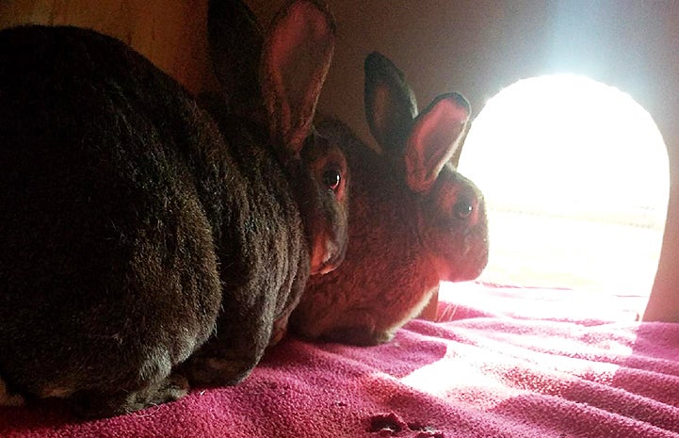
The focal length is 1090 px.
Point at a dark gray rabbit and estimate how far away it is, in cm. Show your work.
Position in the image: (397, 217)
Endpoints: (366, 344), (440, 95)
Apparent size = sqrt((440 - 366)**2 + (344 - 95)**2) = 260 px
True size ~ 27.0 cm
Distance from the camera = focal length * true size / apparent size = 1090 * 27.0 / 260 = 113.2 cm
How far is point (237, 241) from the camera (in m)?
0.884
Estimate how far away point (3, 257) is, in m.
0.768
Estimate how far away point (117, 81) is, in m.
0.839
